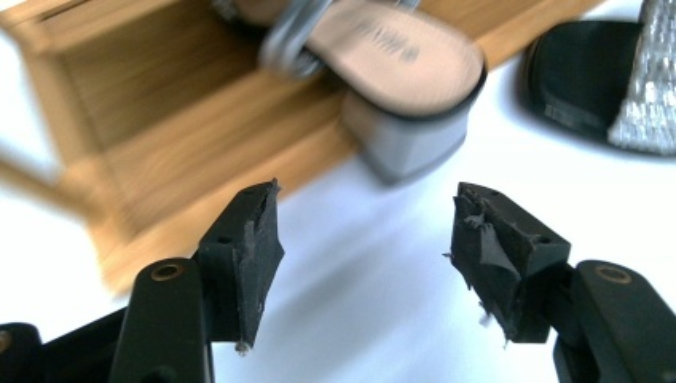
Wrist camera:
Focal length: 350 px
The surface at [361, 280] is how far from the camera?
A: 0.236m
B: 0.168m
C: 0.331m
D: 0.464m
B

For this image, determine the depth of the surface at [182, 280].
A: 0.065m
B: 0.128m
A

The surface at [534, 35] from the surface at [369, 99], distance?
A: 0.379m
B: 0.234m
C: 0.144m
C

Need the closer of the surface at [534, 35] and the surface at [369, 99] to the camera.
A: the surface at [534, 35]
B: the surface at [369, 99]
B

